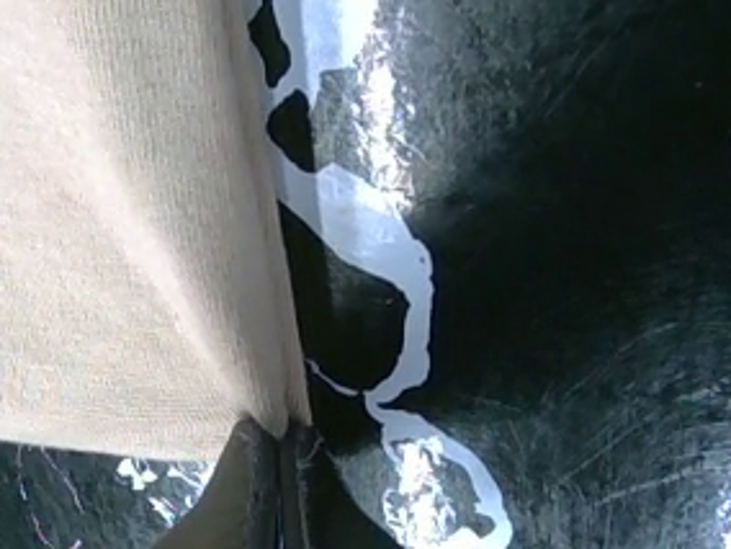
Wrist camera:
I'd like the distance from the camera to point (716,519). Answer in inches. 5.1 in or so.
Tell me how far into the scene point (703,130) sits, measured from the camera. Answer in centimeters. Point (703,130) sits about 10.6 cm away.
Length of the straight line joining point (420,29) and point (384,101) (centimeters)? 1.0 cm
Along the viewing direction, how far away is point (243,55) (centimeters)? It's 12.0 cm away.
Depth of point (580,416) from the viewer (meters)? About 0.129 m from the camera.
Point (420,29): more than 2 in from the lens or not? yes
